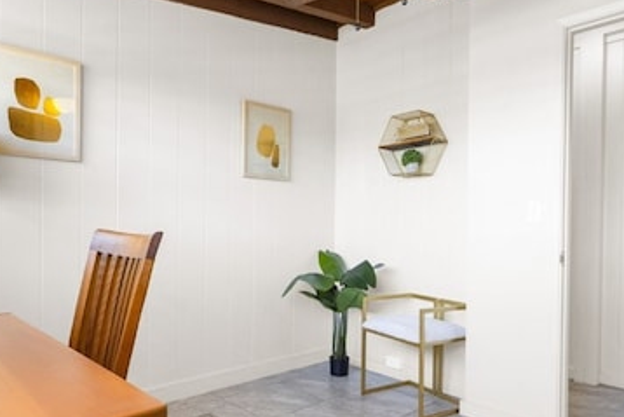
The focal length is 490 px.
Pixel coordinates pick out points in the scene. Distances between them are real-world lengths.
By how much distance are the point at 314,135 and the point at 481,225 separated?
160 cm

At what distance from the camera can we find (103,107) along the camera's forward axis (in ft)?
9.41

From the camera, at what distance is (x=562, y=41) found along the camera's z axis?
8.16 ft

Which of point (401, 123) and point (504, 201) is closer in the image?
point (504, 201)

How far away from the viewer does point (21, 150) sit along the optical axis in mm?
2565

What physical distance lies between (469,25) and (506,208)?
1157 millimetres

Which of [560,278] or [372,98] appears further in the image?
[372,98]

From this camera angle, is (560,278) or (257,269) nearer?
(560,278)

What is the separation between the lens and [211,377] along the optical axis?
10.5 ft

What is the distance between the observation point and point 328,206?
12.9 feet

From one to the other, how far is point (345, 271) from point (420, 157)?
3.20 feet

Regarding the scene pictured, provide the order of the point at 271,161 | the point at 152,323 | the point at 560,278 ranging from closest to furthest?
the point at 560,278 → the point at 152,323 → the point at 271,161

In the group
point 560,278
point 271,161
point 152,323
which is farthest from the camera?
point 271,161

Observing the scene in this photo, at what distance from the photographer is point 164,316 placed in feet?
9.97

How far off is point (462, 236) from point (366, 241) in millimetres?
824

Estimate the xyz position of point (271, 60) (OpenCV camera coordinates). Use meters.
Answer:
(-0.30, -1.07, 3.63)

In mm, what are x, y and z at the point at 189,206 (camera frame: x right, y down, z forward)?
(-809, -3, 3190)

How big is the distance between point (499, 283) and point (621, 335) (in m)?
1.36

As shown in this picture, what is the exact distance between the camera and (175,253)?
312 centimetres

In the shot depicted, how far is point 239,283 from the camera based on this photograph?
11.2 ft

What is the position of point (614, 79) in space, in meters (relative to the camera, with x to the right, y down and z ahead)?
(2.14, -0.90, 3.52)

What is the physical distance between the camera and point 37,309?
2.60 meters

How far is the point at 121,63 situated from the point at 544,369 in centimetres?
292
